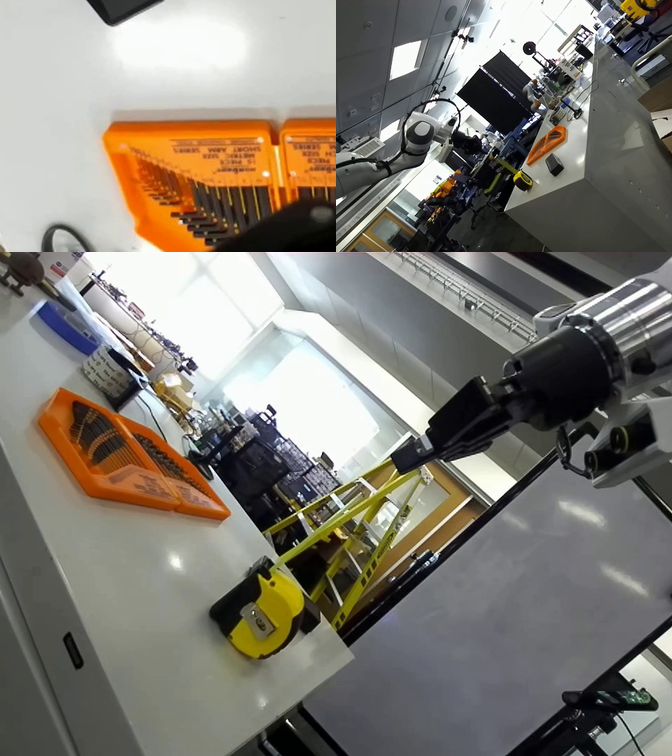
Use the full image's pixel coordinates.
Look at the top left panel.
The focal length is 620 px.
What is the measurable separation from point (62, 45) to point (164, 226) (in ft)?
0.586

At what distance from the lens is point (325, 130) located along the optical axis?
440 millimetres

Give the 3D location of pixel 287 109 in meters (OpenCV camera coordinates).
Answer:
(0.088, -0.012, 0.452)

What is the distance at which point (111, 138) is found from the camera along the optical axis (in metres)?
0.489

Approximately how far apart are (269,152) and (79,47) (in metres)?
0.157

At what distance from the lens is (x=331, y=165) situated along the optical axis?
0.455m

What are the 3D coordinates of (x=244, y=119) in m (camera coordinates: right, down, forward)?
(0.058, -0.005, 0.468)

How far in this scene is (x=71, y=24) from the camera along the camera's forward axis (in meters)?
0.450

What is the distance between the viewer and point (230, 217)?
516 mm

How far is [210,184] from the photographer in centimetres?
49.4

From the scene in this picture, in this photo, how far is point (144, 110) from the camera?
48.5 cm

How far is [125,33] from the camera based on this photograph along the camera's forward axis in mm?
444

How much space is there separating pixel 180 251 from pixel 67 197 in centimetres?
10.9

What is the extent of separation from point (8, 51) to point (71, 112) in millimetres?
64

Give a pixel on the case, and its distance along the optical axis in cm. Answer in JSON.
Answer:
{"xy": [321, 154], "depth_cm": 45.0}

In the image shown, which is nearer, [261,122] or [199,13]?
[199,13]
